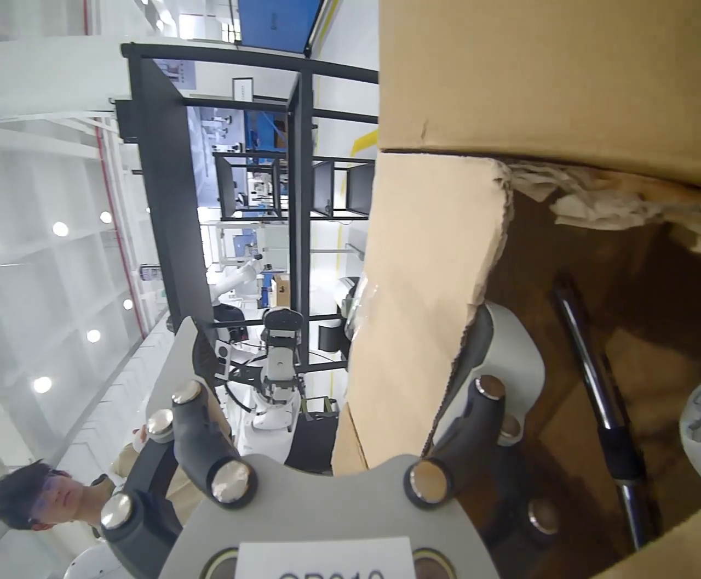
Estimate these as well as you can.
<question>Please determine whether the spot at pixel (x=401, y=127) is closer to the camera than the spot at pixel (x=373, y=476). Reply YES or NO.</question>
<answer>NO</answer>
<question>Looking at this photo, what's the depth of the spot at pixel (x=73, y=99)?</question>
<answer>93.9 inches</answer>
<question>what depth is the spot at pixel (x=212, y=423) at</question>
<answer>2.9 inches</answer>
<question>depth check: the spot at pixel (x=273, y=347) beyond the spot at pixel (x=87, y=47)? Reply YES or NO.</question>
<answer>NO</answer>
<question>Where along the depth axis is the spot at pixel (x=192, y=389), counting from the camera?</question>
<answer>3.1 inches</answer>
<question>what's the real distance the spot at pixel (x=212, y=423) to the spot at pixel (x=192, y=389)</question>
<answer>0.5 inches</answer>
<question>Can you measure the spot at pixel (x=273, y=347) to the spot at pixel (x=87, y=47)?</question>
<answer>148.9 inches</answer>
